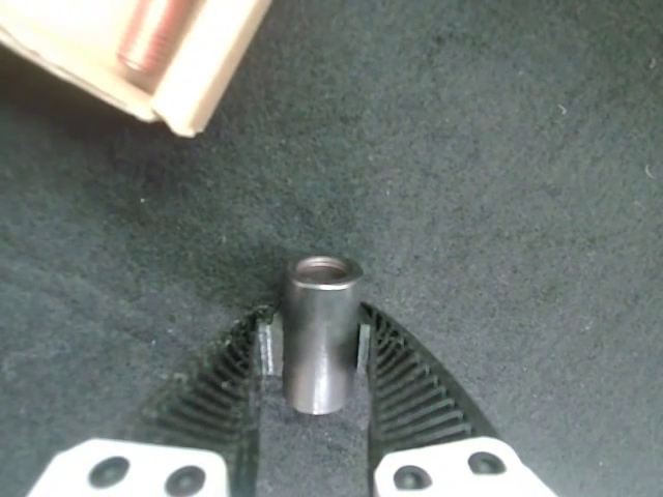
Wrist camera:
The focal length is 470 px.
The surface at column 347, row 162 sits 13.4 centimeters from the camera.
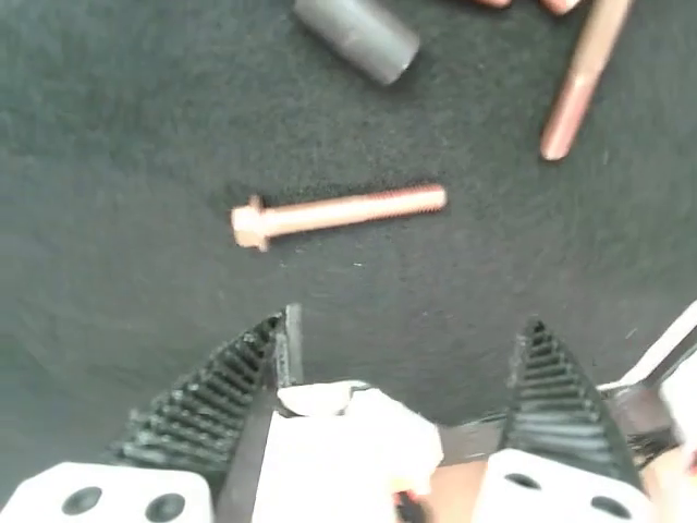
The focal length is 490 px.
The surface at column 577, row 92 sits 14.6 centimeters from the camera.
